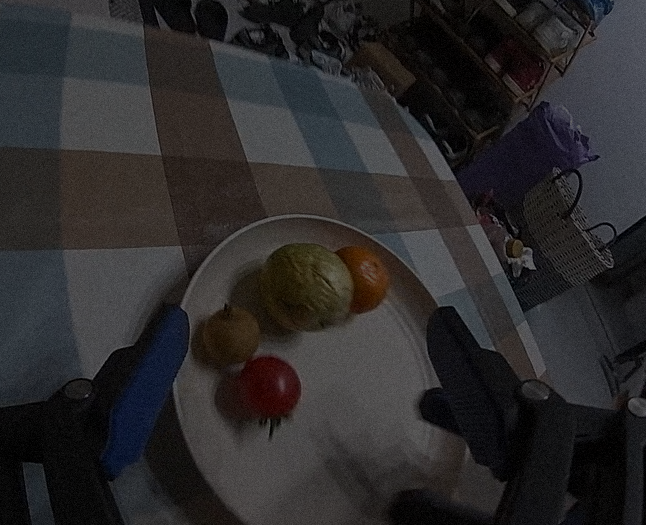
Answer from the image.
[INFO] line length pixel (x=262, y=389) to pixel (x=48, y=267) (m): 0.13
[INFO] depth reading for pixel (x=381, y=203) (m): 0.38
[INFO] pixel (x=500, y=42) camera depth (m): 1.42
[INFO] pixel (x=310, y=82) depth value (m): 0.42
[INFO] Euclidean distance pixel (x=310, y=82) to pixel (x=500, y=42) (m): 1.49
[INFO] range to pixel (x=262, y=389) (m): 0.18
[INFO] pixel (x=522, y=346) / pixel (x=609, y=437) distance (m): 0.38
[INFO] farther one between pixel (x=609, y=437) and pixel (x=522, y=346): pixel (x=522, y=346)
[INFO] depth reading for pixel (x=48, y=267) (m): 0.17
